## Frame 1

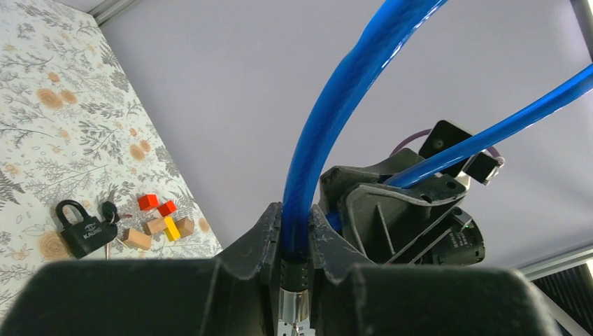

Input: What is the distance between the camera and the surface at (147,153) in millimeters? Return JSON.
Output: {"result_mm": 690}
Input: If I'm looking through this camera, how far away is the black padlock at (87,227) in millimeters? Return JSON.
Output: {"result_mm": 445}
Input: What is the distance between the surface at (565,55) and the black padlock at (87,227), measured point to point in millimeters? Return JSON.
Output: {"result_mm": 946}
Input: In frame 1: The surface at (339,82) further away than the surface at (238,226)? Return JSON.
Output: {"result": false}
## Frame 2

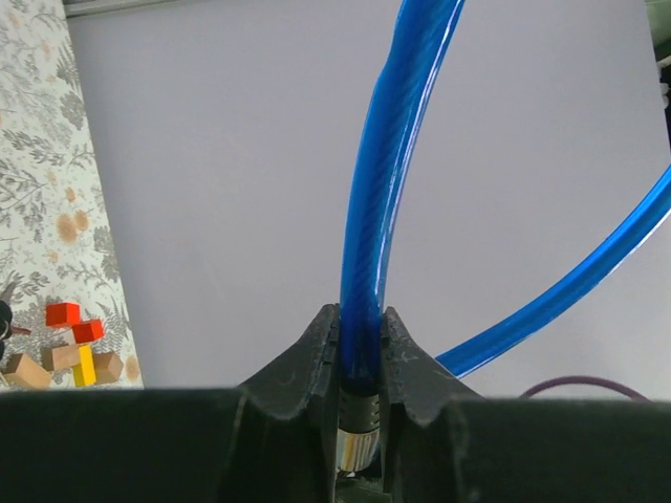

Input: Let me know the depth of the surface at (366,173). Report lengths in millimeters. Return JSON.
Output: {"result_mm": 105}
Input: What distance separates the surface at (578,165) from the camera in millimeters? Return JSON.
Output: {"result_mm": 728}
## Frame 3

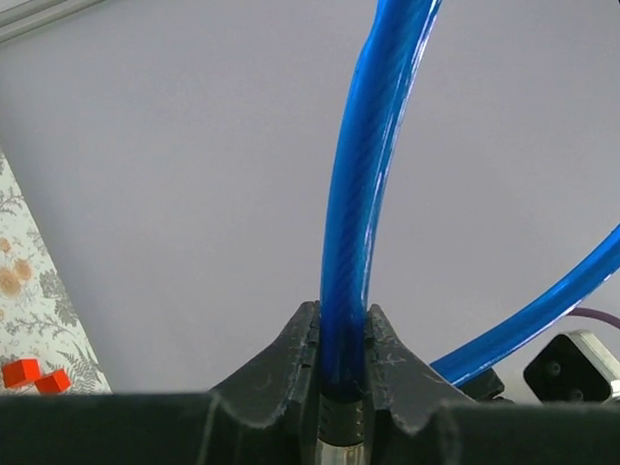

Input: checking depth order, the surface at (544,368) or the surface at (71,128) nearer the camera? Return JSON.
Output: {"result": "surface at (544,368)"}
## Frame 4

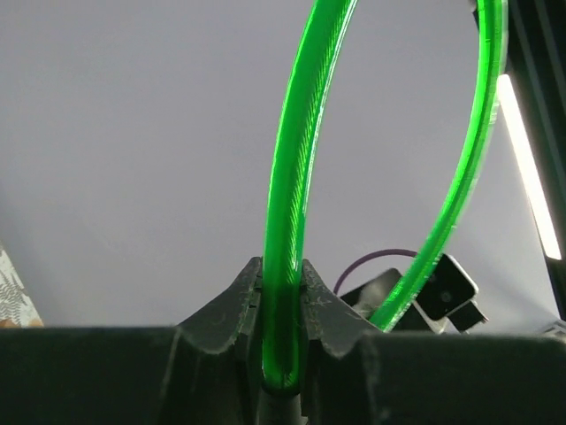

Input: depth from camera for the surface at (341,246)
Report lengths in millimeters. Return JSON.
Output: {"result_mm": 734}
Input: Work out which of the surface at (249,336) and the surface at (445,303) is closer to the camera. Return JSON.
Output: {"result": "surface at (249,336)"}
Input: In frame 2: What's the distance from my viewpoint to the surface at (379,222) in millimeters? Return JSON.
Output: {"result_mm": 107}
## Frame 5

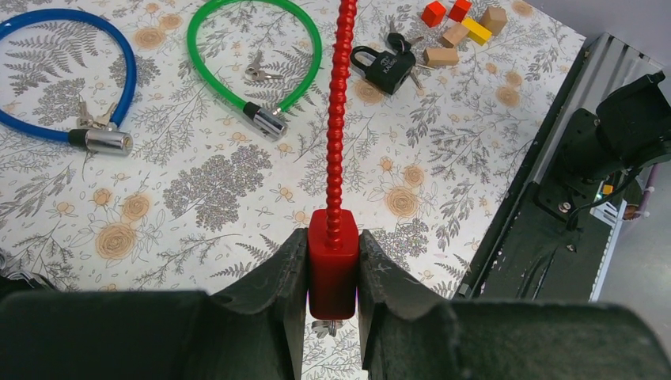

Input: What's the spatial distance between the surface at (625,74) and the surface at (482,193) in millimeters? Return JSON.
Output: {"result_mm": 389}
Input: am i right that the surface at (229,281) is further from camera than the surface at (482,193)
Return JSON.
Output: {"result": false}
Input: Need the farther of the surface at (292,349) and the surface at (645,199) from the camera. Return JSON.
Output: {"result": "surface at (645,199)"}
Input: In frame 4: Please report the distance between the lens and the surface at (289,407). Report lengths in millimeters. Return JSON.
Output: {"result_mm": 108}
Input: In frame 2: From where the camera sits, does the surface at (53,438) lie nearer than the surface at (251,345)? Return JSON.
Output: {"result": true}
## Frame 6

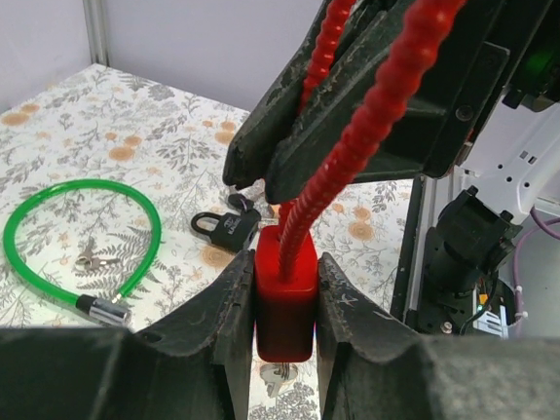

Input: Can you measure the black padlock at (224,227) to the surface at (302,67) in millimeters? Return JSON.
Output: {"result_mm": 467}
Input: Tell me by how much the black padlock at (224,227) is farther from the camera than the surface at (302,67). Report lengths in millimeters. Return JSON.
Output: {"result_mm": 456}
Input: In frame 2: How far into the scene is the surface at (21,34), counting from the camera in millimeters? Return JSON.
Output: {"result_mm": 611}
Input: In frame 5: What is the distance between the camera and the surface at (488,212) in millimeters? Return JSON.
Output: {"result_mm": 437}
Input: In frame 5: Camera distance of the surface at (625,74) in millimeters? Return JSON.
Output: {"result_mm": 578}
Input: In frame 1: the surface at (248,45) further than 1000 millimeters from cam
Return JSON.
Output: {"result": false}
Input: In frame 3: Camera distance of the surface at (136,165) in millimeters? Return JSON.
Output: {"result_mm": 778}
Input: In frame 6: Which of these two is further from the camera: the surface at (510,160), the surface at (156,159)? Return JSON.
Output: {"result": "surface at (156,159)"}
